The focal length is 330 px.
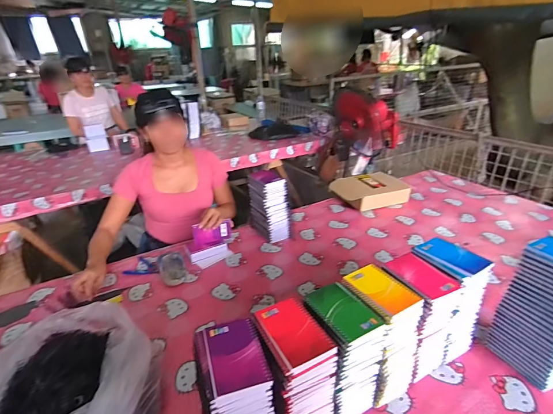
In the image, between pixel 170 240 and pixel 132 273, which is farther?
pixel 170 240

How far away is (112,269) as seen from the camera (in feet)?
3.86

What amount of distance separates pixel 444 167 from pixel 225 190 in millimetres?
1365

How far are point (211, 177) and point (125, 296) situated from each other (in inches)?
23.01

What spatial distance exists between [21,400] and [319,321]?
1.655ft

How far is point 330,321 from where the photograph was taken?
580 mm

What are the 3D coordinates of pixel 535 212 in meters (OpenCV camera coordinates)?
(1.182, 0.025, 1.532)

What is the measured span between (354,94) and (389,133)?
424 millimetres

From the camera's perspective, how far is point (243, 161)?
8.245 ft

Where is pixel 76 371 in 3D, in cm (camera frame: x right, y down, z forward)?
(-34.4, 28.4, 56.6)

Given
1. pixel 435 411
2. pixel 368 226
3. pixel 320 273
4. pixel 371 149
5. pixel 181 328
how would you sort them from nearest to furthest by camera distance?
pixel 435 411, pixel 181 328, pixel 320 273, pixel 368 226, pixel 371 149

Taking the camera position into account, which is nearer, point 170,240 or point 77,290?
point 77,290

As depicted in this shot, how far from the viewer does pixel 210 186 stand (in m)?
1.40

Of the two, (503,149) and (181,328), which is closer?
(181,328)

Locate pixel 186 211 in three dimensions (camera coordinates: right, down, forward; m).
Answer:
(-0.378, 0.018, 1.382)

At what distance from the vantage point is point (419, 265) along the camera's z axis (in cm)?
72.1

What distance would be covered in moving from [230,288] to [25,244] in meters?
1.85

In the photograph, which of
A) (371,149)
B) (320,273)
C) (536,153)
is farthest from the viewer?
(371,149)

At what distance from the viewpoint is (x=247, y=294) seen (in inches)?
40.65

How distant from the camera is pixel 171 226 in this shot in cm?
139.4

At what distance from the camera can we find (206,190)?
4.556 feet

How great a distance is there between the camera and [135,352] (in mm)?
658

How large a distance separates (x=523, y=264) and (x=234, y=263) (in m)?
0.82
